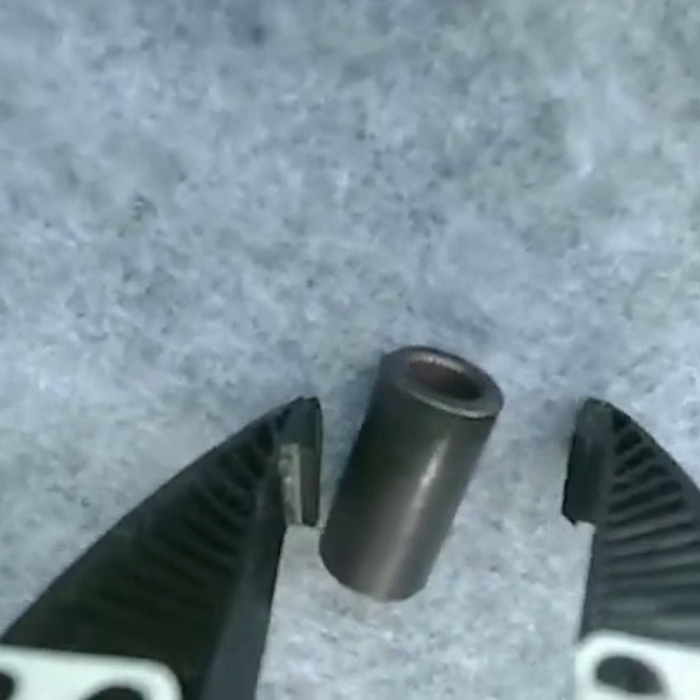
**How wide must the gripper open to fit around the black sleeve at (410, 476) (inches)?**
0.7 inches

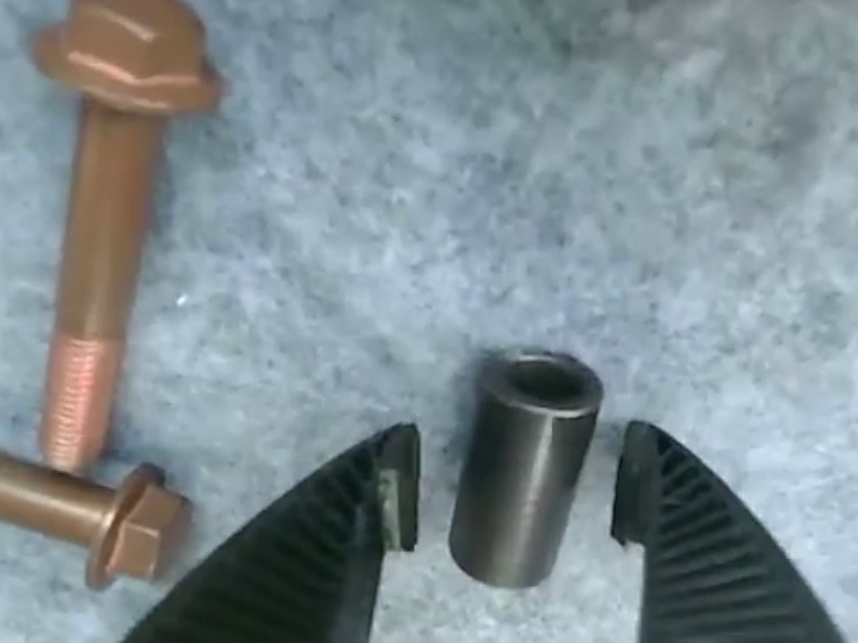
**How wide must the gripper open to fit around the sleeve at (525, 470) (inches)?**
0.6 inches

